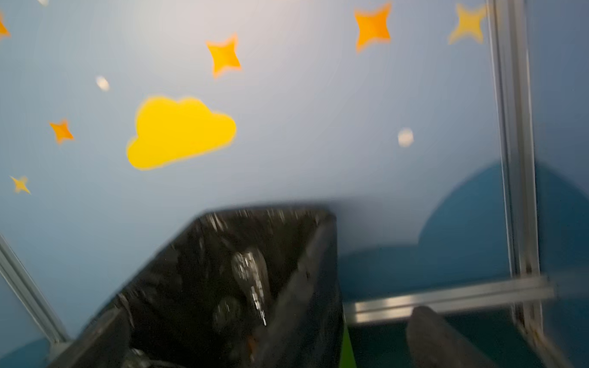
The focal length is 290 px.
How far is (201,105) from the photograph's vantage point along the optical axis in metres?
0.533

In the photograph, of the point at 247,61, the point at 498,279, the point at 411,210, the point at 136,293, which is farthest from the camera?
the point at 498,279

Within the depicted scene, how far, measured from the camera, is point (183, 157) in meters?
0.583

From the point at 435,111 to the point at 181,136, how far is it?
472 millimetres

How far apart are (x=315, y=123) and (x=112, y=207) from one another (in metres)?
0.506

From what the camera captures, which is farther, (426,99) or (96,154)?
(96,154)

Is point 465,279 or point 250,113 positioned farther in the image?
point 465,279

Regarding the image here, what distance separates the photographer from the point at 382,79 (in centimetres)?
49.9

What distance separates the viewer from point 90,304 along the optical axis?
77.1 cm

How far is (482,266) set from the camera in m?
0.651

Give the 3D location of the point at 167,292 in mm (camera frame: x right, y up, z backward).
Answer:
(-226, -176, -499)

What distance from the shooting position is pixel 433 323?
0.301 feet

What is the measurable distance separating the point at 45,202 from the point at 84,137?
218 millimetres

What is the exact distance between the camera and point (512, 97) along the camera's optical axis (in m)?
0.484

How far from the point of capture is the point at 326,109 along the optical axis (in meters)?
0.525

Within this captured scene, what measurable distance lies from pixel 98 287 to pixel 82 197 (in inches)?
10.20

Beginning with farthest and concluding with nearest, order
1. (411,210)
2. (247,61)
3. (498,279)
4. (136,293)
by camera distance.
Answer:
(498,279), (411,210), (247,61), (136,293)

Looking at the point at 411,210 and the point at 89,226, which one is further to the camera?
the point at 89,226

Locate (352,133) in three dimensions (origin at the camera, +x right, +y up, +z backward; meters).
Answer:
(0.103, 0.089, -0.540)

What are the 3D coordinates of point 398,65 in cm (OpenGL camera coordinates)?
(17.0, 18.6, -49.0)

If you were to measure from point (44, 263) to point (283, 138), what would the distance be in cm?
72.8

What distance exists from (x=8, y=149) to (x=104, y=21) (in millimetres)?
386

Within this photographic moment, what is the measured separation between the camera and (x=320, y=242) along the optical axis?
42.5cm
